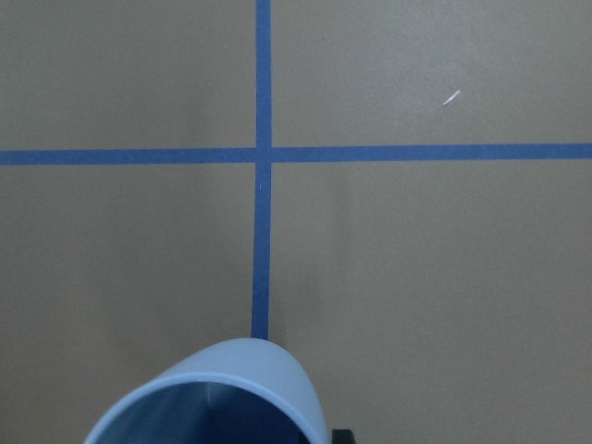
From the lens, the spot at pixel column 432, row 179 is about 26.4 cm away.
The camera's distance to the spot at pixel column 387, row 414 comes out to 24.1 cm.
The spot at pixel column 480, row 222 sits 25.8 cm from the camera.
